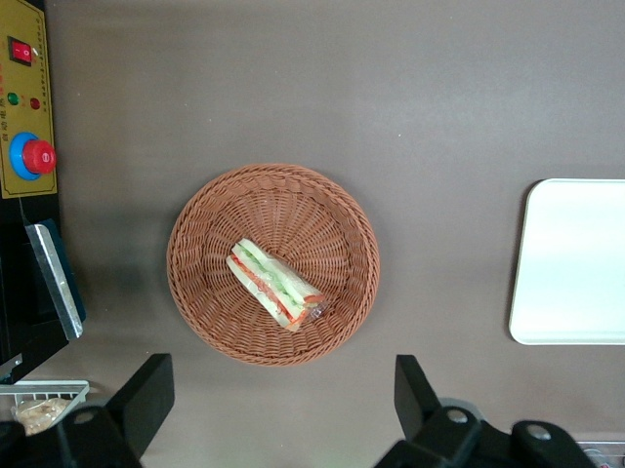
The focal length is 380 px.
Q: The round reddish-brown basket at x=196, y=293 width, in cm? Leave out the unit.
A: 29.1
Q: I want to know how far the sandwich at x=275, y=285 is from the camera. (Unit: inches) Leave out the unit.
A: 19.1
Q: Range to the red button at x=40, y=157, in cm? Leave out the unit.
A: 47.0
